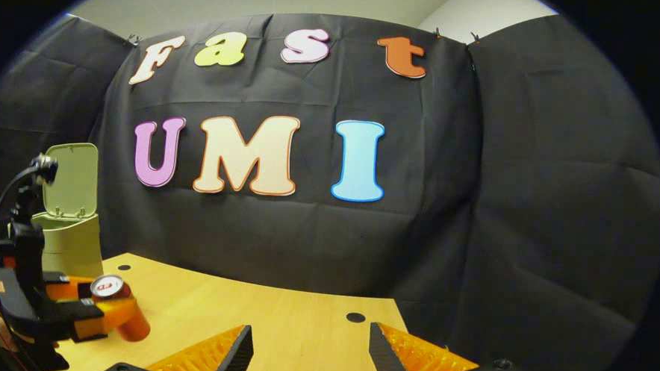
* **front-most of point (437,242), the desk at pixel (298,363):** the desk at pixel (298,363)
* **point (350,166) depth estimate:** 29.8 inches
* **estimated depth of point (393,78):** 31.5 inches
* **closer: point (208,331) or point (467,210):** point (208,331)
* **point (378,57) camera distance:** 32.1 inches
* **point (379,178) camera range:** 29.9 inches
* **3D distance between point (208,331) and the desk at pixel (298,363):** 8.7 inches
